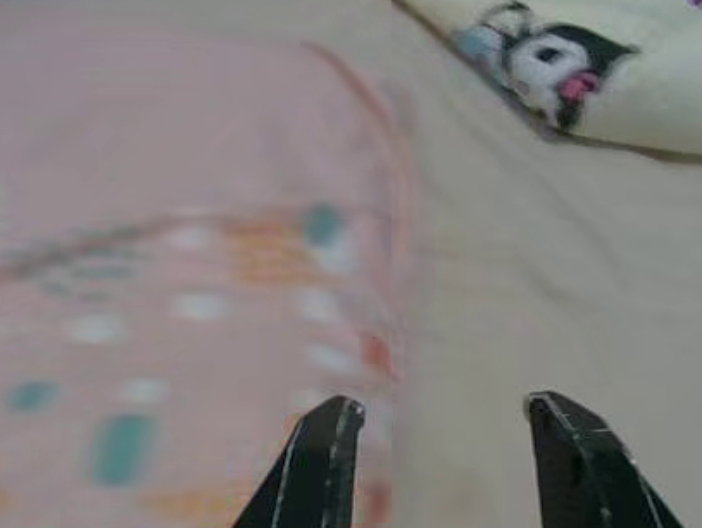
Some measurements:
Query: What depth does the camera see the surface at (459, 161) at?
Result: About 616 millimetres
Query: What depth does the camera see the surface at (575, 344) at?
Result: About 478 millimetres
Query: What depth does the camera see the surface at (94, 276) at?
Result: About 336 millimetres
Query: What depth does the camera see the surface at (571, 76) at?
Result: About 626 millimetres
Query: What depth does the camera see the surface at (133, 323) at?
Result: About 319 millimetres
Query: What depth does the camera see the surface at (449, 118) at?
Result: About 664 millimetres
